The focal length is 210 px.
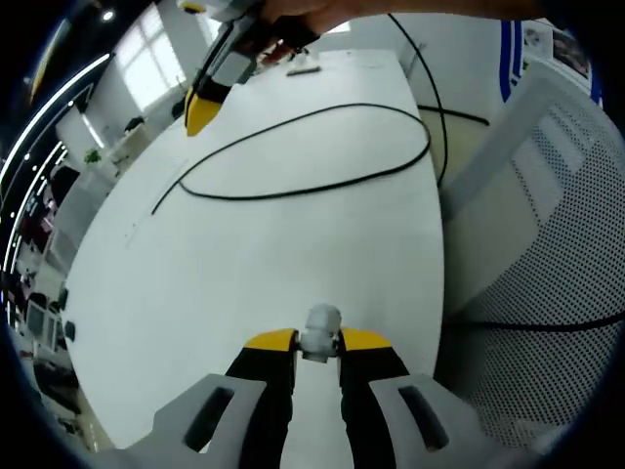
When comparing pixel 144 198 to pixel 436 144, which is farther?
pixel 436 144

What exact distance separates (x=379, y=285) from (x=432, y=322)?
66mm

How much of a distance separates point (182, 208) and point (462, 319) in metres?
0.45

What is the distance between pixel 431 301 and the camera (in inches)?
6.82

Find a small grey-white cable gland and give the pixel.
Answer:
(318, 328)

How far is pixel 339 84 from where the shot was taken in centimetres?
54.6

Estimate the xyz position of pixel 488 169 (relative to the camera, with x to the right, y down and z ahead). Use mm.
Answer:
(204, -79, 172)

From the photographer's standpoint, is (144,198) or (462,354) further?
(144,198)

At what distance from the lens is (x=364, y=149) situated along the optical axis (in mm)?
316

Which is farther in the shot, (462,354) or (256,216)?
(256,216)

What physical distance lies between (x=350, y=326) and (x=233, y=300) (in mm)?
129

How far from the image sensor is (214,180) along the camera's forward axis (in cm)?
35.1

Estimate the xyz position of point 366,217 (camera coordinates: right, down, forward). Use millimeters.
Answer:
(60, -23, 241)

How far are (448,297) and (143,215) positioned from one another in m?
0.59

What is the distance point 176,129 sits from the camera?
0.69 m

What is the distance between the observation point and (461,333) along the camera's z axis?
0.483 ft

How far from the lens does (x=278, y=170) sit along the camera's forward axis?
1.061ft

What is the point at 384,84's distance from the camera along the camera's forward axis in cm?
50.8
